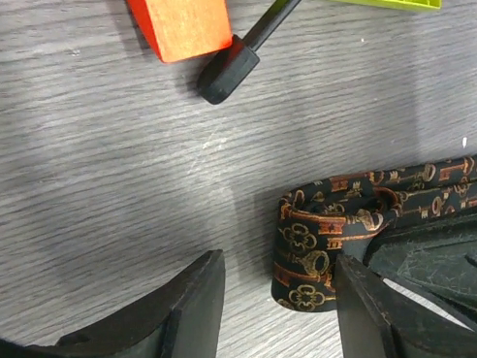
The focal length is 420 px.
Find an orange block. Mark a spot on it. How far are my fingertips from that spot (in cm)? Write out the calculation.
Where the fingertips would meet: pixel (276, 260), depth ~ 14.9 cm
Orange block: pixel (174, 1), depth ~ 11.5 cm
Ahead = object depth - fingertip depth = 11.5 - 14.9 = -3.4 cm
Right of the fingertips ~ -2.7 cm
Down from the fingertips ~ -7.5 cm
Distance = sqrt(ahead**2 + right**2 + down**2) = sqrt((-3.4)**2 + (-2.7)**2 + (-7.5)**2) = 8.7 cm
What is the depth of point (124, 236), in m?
0.14
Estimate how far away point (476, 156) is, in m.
0.24
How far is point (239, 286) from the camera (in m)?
0.17
